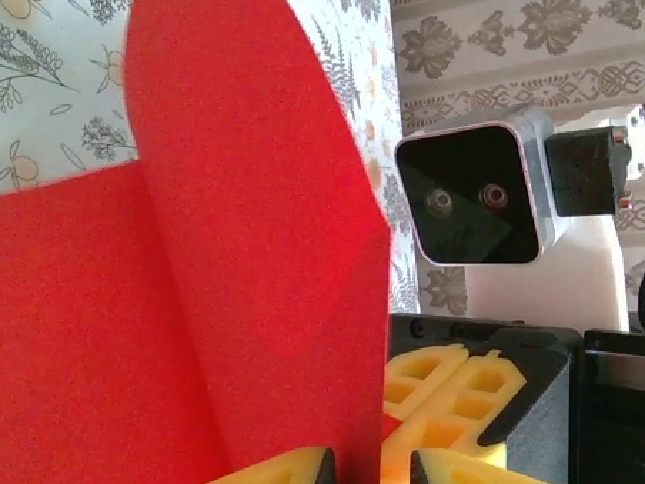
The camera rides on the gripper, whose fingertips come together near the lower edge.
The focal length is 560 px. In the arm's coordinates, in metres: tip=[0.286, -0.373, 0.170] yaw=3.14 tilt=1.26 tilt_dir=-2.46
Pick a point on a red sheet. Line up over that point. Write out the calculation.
Red sheet: at (134, 331)
Where the gripper would land: left of the picture
Error right in the picture ≈ 0.063 m
Error up in the picture ≈ 0.034 m
Picture right, in the arm's axes = (cos(yaw), sin(yaw)) = (cos(3.14), sin(3.14)) = (-1.000, 0.002)
Picture up, in the arm's axes = (-sin(yaw), cos(yaw)) = (-0.002, -1.000)
Move = error right × picture right + error up × picture up = 0.063 × (-1.000, 0.002) + 0.034 × (-0.002, -1.000) = (-0.063, -0.034) m
New position = tip + move = (0.286, -0.373) + (-0.063, -0.034) = (0.223, -0.407) m
Length of the move = √((-0.063)² + (-0.034)²) = 0.072 m
Lined up before moving (within 0.02 m)? 0.072 ≥ 0.02, so no
